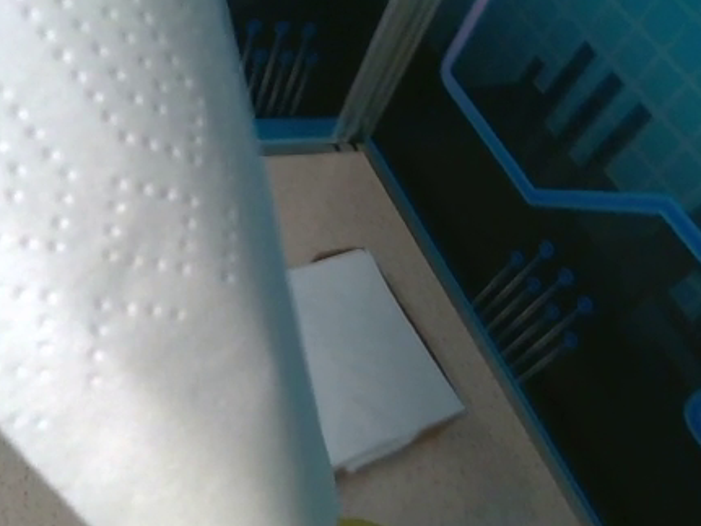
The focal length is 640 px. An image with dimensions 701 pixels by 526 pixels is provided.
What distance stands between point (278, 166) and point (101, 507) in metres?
0.779

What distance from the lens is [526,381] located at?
0.744 meters

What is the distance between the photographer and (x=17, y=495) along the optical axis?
18.37 inches

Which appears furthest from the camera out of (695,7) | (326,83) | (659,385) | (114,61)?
(326,83)

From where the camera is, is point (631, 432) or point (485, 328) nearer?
point (631, 432)

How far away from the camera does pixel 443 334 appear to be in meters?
0.741

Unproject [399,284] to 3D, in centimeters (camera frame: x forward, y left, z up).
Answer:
(76.4, -5.7, -2.6)

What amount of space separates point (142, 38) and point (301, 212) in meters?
0.729

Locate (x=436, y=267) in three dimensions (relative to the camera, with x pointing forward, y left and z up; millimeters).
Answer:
(815, -108, -8)

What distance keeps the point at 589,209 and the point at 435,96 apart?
26.3cm

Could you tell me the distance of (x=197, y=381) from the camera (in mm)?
51

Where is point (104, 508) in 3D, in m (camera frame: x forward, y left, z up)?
(0.050, 0.020, -0.020)

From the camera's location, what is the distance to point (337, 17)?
2.606 feet

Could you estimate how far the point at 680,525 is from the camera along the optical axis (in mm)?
601

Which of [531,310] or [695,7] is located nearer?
[695,7]

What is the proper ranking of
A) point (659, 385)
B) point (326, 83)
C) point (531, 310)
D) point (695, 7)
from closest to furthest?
point (695, 7), point (659, 385), point (531, 310), point (326, 83)

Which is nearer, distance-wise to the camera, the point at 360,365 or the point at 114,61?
the point at 114,61

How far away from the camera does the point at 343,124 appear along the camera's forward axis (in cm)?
93.3

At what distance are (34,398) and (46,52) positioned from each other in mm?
26

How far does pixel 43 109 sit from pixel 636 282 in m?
0.644

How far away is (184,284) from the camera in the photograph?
51 mm

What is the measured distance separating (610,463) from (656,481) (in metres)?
0.049

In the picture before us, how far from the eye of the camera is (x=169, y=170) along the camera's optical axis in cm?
5.1
